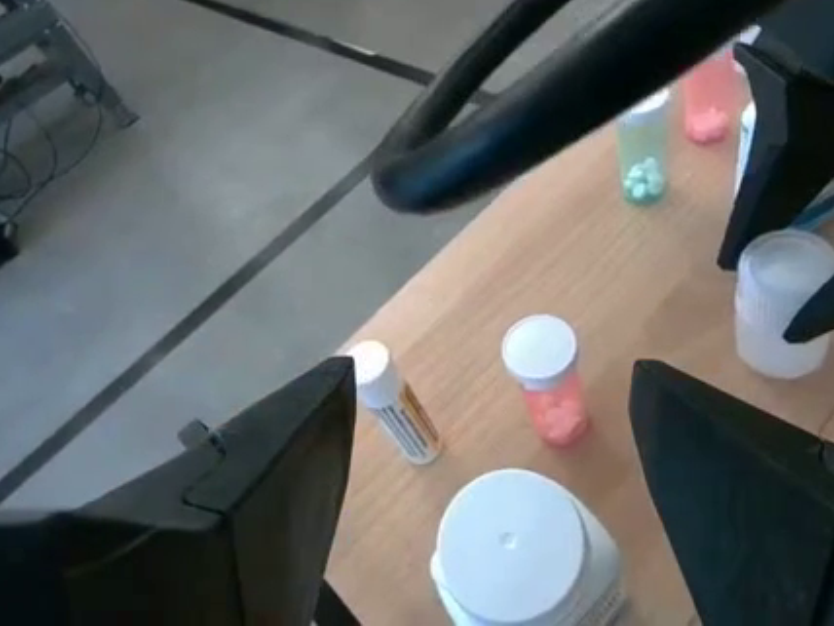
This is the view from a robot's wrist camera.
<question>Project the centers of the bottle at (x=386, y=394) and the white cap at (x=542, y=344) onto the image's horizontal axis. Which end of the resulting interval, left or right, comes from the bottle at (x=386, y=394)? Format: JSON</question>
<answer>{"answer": "left"}</answer>
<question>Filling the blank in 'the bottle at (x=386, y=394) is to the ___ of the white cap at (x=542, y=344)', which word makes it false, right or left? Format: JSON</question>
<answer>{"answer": "right"}</answer>
